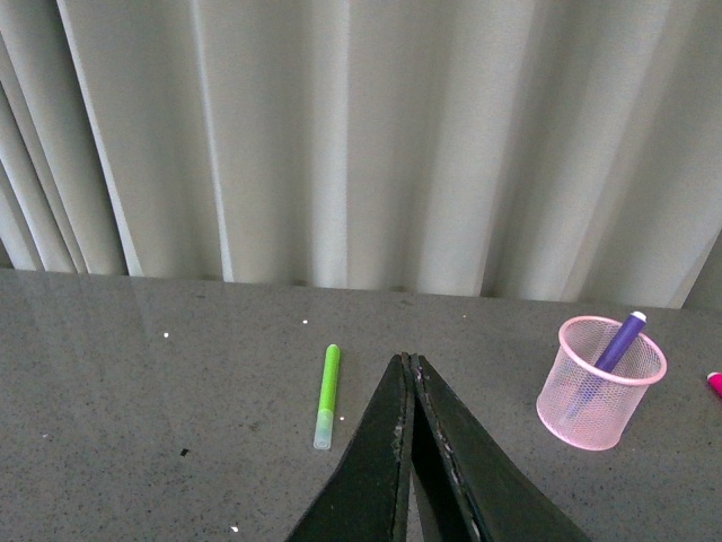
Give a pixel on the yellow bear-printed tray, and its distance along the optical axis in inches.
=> Not in the image
Straight-line distance, point (425, 243) to point (525, 215) in inches? Number only.
=> 5.6
How far is the cup from me, looking through this camera in inches? Number only.
=> 15.0
Work out whether point (165, 168) or point (280, 469) is the more distant one.
=> point (165, 168)
